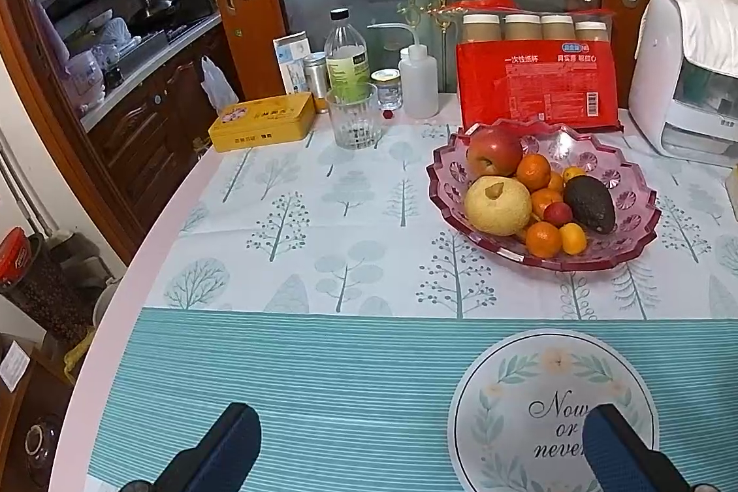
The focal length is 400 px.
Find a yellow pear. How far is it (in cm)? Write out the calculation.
Pixel: (497, 205)
Endpoints: (464, 201), (531, 209)
Span in pixels = √((531 − 464)² + (209 − 201)²) = 67 px
Actual span ≈ 7.1 cm
Distance from the camera = focal length × actual span / span in pixels = 400 × 7.1 / 67 = 42.4 cm
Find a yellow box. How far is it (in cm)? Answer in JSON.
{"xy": [287, 116], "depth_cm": 60.5}
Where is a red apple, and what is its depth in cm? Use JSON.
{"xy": [497, 155], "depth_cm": 45.0}
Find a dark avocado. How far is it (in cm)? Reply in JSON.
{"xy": [588, 196], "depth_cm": 42.7}
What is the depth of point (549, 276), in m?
0.435
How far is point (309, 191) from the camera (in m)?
0.547
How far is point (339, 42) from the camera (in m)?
0.572
